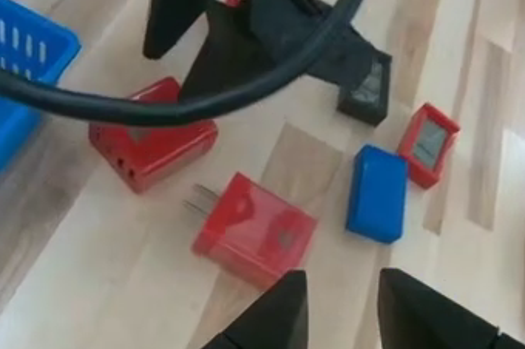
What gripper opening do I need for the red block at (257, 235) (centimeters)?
5.7 cm
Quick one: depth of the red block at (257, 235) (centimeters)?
27.8 cm
